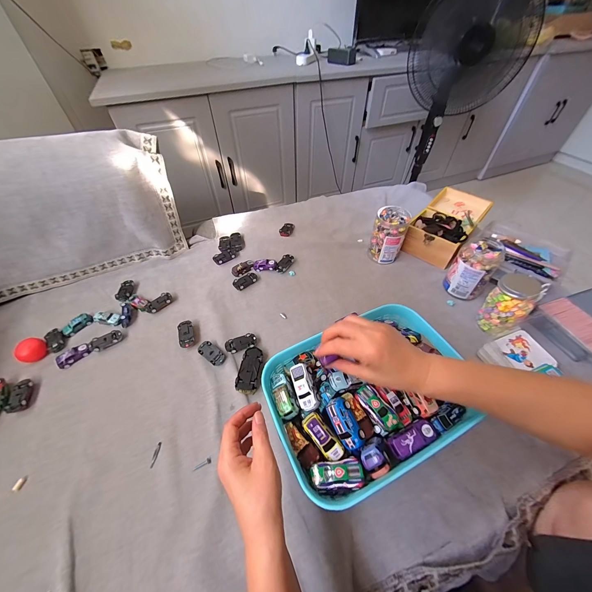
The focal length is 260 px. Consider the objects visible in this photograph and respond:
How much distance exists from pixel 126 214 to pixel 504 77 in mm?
1462

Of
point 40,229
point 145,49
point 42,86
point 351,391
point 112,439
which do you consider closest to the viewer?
point 351,391

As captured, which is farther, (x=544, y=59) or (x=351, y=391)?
(x=544, y=59)

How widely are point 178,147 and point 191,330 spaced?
92.5cm

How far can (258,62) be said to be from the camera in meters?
1.181

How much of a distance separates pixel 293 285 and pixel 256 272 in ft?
0.349

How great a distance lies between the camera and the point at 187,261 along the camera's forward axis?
0.742 meters

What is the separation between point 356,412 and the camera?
349 millimetres

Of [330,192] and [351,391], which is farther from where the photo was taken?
[330,192]

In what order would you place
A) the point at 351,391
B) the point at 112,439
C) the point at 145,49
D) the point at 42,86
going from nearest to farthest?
1. the point at 351,391
2. the point at 112,439
3. the point at 42,86
4. the point at 145,49

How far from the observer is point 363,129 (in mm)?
1342

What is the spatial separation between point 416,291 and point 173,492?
63.3 centimetres

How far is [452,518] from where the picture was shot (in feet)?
1.245

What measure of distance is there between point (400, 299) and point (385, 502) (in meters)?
0.401

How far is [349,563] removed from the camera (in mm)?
351

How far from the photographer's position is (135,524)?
37.9cm

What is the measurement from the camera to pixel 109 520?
1.251ft

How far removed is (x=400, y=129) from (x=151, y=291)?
1529mm

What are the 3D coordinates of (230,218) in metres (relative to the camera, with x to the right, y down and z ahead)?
(-0.222, -0.264, 0.867)

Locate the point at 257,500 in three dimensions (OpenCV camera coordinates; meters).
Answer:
(-0.039, 0.205, 0.257)

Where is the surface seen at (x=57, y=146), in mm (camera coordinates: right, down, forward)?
(-510, -321, 548)

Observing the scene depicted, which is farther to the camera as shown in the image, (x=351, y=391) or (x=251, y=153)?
(x=251, y=153)

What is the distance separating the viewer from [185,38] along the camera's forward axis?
4.236 feet
